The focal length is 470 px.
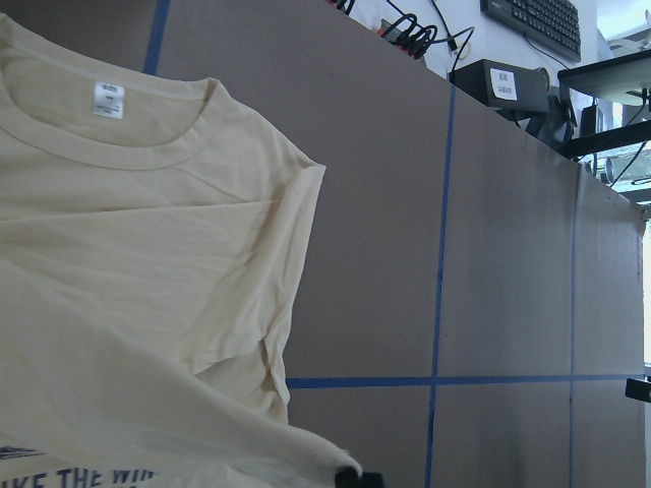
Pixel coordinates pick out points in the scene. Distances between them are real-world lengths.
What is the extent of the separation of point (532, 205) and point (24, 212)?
72.0 centimetres

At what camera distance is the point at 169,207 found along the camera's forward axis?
0.379m

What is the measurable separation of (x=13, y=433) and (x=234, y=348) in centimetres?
15.8

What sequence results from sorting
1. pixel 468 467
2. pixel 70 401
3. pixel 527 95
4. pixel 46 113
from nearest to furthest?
pixel 70 401 → pixel 46 113 → pixel 468 467 → pixel 527 95

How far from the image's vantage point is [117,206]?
14.03 inches

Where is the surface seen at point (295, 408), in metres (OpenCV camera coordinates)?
(-0.029, 0.153, 0.447)

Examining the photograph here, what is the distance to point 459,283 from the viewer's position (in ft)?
2.088

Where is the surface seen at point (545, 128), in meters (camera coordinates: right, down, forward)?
(0.455, -0.245, 0.980)

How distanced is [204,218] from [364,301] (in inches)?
8.09

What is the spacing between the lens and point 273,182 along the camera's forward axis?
0.451 m

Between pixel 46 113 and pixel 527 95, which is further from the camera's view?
pixel 527 95

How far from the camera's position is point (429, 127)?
2.021 ft

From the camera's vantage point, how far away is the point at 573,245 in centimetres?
88.0

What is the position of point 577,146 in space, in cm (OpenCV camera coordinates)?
(54.8, -21.8, 103.1)

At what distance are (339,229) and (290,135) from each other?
109mm

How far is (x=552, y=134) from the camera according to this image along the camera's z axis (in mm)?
1003

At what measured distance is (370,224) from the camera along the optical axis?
53.3cm

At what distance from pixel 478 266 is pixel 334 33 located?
367 millimetres

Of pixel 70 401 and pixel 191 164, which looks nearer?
pixel 70 401

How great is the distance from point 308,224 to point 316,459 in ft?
0.970

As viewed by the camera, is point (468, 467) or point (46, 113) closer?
point (46, 113)

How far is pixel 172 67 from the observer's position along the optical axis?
392mm

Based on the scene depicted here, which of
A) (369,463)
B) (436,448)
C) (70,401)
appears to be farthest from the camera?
(436,448)
